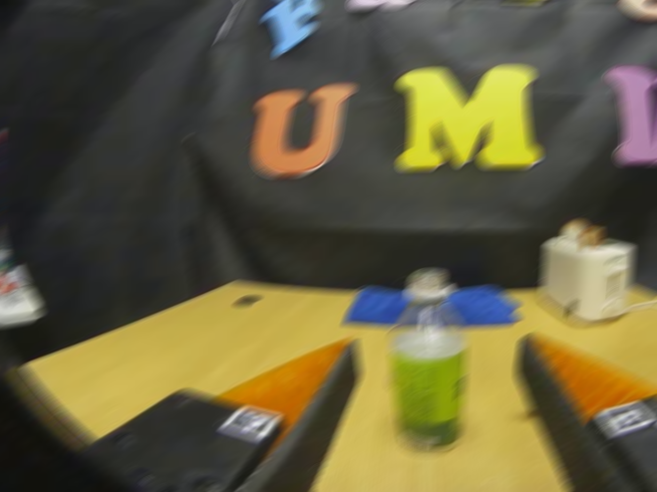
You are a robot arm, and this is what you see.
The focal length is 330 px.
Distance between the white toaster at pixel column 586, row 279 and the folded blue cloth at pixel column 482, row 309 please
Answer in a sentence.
Measured point to point, the white toaster at pixel column 586, row 279 and the folded blue cloth at pixel column 482, row 309 are 211 mm apart.
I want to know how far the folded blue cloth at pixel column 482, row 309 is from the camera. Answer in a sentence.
The folded blue cloth at pixel column 482, row 309 is at a depth of 540 mm.
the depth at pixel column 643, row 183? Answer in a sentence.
The distance between the lens and pixel column 643, row 183 is 444 mm.
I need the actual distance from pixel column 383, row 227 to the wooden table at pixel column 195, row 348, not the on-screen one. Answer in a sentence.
Measured in 3D, the distance from pixel column 383, row 227 to the wooden table at pixel column 195, row 348 is 490 mm.
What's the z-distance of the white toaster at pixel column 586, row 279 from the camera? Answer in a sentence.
The camera sees the white toaster at pixel column 586, row 279 at a depth of 385 mm.
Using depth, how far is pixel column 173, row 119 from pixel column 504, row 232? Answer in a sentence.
As the crow flies, pixel column 173, row 119 to pixel column 504, row 232 is 1013 mm.
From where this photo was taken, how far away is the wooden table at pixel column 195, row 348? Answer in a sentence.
The camera's distance to the wooden table at pixel column 195, row 348 comes out to 480 mm.
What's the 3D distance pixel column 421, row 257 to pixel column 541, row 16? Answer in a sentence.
The 3D distance between pixel column 421, row 257 and pixel column 541, row 16 comes to 813 mm.
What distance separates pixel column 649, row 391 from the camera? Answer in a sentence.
From the viewpoint of this photo, pixel column 649, row 391 is 53 mm away.
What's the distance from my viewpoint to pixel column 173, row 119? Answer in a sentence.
Along the camera's viewing axis, pixel column 173, row 119 is 846 mm out.
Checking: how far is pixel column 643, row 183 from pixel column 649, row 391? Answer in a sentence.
Pixel column 643, row 183 and pixel column 649, row 391 are 762 mm apart.
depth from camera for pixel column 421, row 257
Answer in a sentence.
From the look of it, pixel column 421, row 257 is 688 mm from the camera.
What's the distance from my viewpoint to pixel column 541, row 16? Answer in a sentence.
The distance from the camera to pixel column 541, row 16 is 471 mm.
